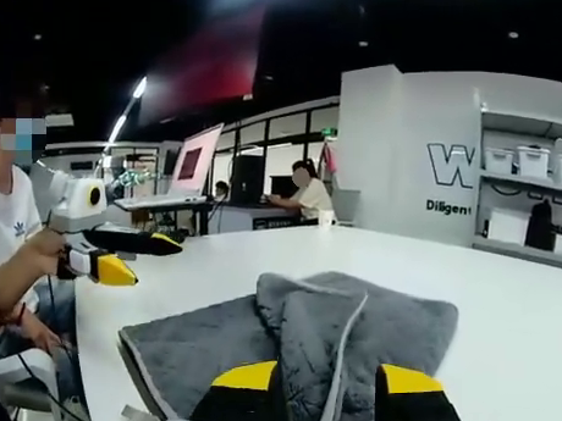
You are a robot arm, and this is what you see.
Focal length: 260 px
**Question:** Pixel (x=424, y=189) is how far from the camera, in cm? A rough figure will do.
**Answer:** 249

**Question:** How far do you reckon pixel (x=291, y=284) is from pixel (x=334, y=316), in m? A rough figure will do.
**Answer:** 0.09

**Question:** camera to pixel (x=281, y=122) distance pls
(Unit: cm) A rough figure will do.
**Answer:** 475

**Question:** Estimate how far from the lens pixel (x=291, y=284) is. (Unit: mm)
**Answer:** 327

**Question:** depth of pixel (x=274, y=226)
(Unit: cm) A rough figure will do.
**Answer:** 269

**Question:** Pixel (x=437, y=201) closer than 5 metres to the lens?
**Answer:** Yep

